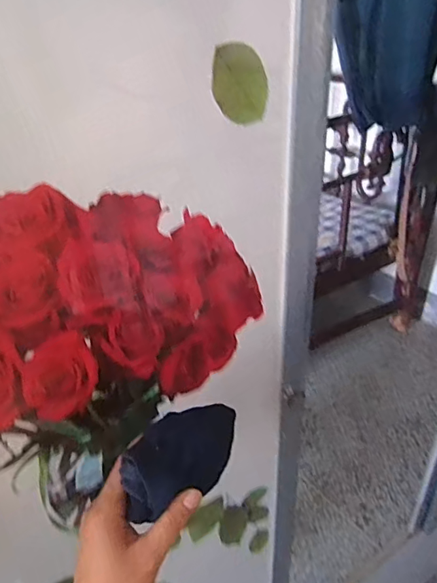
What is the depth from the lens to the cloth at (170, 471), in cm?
36.7
